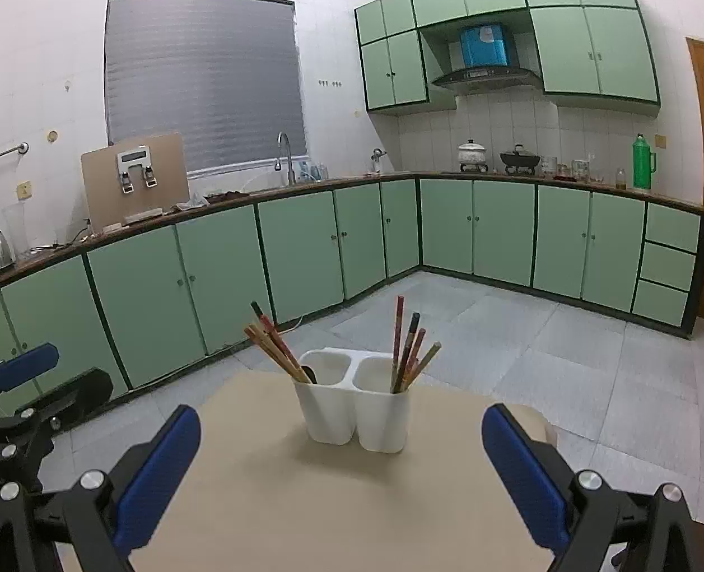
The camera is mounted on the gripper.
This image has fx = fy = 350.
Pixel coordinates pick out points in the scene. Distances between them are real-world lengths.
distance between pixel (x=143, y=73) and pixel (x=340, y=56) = 5 feet.
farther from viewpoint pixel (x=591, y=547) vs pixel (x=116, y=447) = Pixel (x=116, y=447).
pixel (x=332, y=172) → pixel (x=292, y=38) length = 4 feet.
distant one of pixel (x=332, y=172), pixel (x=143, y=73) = Pixel (x=332, y=172).
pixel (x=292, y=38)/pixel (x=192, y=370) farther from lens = Pixel (x=292, y=38).
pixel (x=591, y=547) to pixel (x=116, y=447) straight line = 5 feet.
